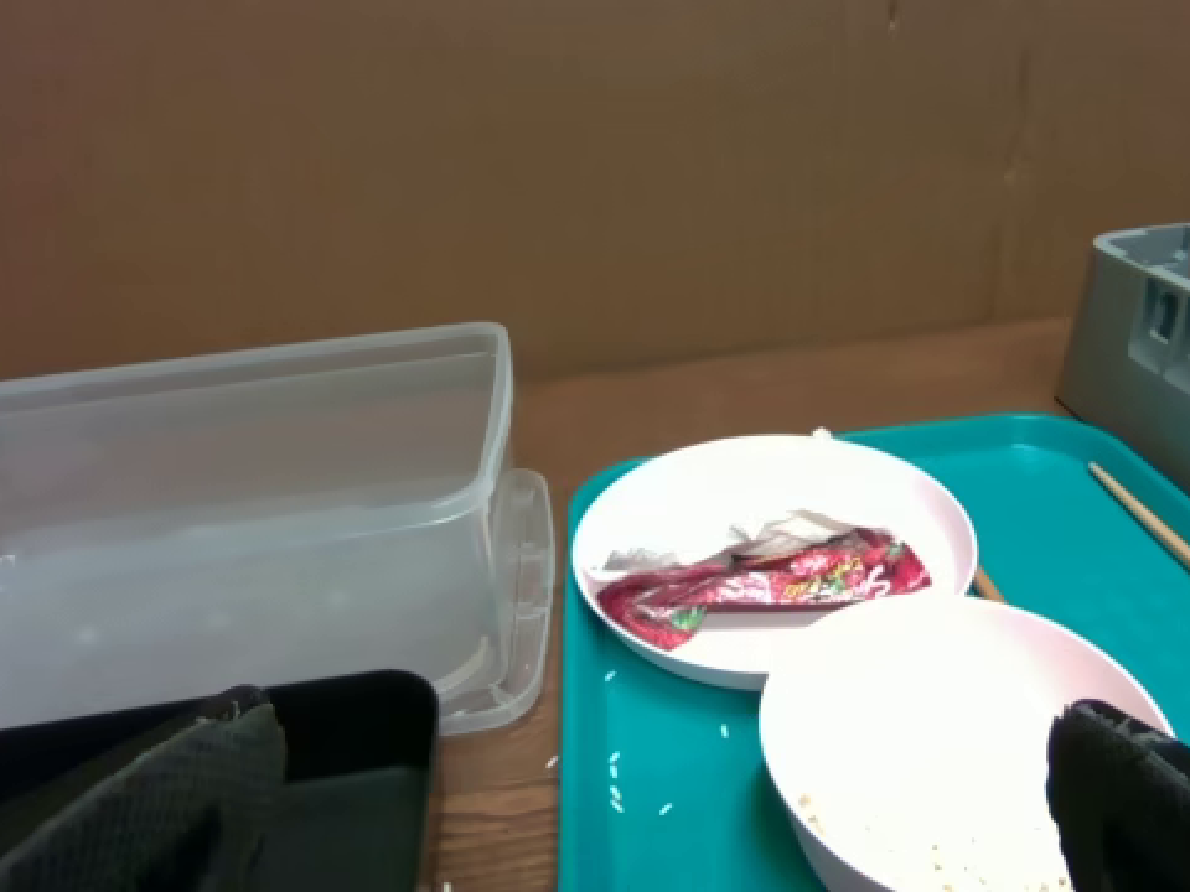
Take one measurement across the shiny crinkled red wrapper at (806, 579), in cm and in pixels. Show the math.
Actual size ≈ 13.4 cm
Edges: (615, 619), (916, 557)
Apparent size = √((916 − 615)² + (619 − 557)²) = 307 px
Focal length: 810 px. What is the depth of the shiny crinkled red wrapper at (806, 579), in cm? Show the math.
Depth = focal length × actual size / apparent size = 810 × 13.4 / 307 = 35.4 cm
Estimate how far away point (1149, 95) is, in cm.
57.3
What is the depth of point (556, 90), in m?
0.532
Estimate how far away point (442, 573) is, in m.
0.288
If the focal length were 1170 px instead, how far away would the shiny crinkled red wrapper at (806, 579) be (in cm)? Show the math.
Depth = focal length × actual size / apparent size = 1170 × 13.4 / 307 = 51.1 cm
